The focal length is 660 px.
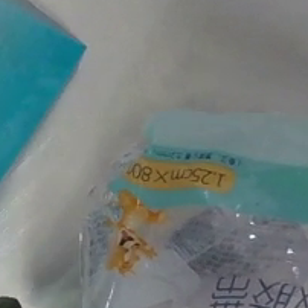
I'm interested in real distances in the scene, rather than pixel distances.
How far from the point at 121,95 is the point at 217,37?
22mm

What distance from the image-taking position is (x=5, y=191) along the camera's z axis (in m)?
0.139

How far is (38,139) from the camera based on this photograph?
0.134 m

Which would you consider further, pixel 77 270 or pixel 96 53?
pixel 77 270

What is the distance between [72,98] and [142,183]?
23mm

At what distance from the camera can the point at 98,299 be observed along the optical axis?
0.133 metres

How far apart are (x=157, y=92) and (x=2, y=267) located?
56mm

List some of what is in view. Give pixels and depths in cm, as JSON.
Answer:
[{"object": "small teal packet", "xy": [237, 270], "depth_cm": 13.4}]

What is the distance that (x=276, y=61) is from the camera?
12.7 centimetres

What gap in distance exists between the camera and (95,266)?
12.9 cm

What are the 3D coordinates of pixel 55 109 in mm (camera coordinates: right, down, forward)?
(-19, -8, 132)

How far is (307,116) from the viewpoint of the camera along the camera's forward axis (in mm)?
130

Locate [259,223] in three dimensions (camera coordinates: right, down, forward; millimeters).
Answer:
(21, 14, 129)

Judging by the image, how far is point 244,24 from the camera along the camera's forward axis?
0.124 metres

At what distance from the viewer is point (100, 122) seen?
0.134 meters

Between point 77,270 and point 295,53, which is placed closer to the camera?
point 295,53

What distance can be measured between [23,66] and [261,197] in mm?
51
